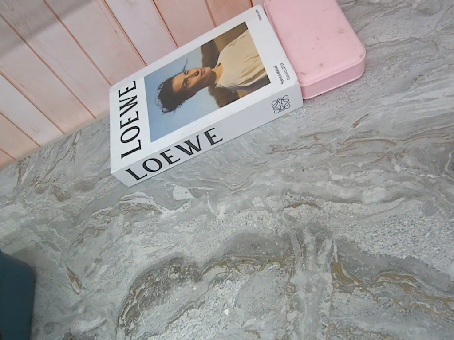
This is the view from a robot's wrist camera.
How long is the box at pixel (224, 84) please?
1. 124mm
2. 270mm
2
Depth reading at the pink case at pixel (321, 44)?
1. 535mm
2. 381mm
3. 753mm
2
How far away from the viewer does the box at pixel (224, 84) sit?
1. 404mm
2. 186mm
1
